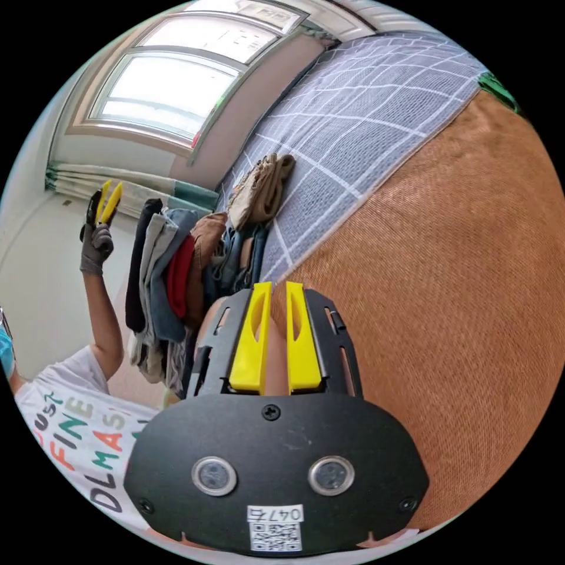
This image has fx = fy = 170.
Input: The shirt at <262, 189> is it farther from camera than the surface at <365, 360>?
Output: Yes.
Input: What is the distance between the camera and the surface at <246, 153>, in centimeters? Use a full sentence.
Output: The surface at <246, 153> lies at roughly 130.2 centimeters from the camera.
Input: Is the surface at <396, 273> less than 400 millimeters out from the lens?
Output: Yes.
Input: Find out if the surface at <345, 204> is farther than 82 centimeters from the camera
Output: No.
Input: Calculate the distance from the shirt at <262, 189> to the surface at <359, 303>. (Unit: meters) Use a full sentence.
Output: The vector from the shirt at <262, 189> to the surface at <359, 303> has a length of 0.521 meters.
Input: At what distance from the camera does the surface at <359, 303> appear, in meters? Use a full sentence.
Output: The camera sees the surface at <359, 303> at a depth of 0.285 meters.
